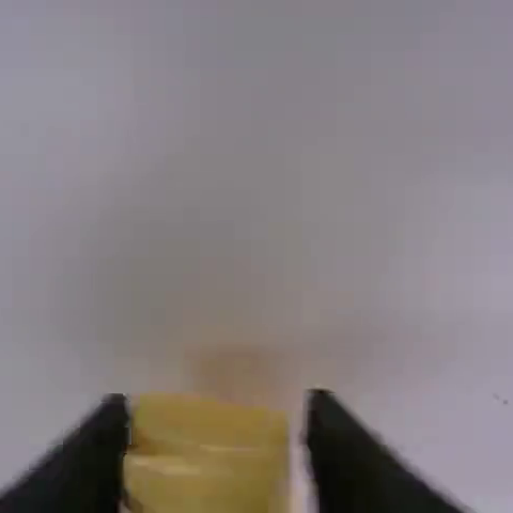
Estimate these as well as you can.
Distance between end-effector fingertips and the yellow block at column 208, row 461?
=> 11 mm.
